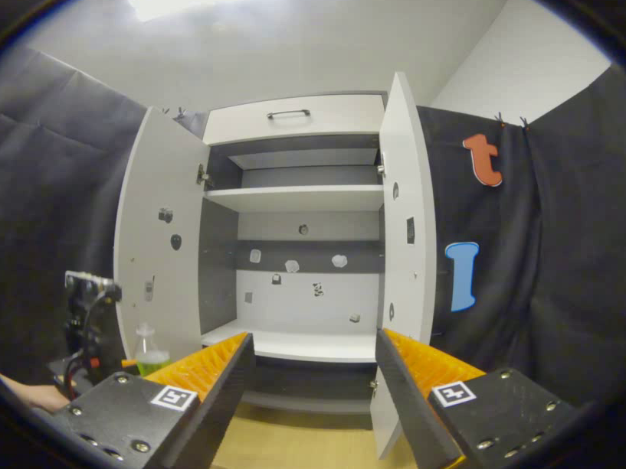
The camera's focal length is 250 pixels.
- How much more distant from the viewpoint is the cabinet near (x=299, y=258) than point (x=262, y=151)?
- 5.9 inches
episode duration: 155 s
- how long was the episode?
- The episode lasted 155 s.
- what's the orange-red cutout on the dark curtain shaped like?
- It's shaped like a lowercase letter t.
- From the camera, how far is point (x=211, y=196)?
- 24.1 inches
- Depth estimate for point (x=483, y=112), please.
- 50.6 inches
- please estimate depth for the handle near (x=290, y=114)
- 23.6 inches
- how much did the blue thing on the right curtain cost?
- Can't tell, nothing in the photo shows its price.
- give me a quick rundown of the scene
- A white and grey cabinet stands with both doors open, showing mostly empty shelves with small stickers or patches on the inside surfaces. Dark curtains hang on both sides, with a red and a blue letter on the right one. Two gripper fingers with orange pads reach in from the bottom, and a clear flask with yellow-green liquid is at lower left.
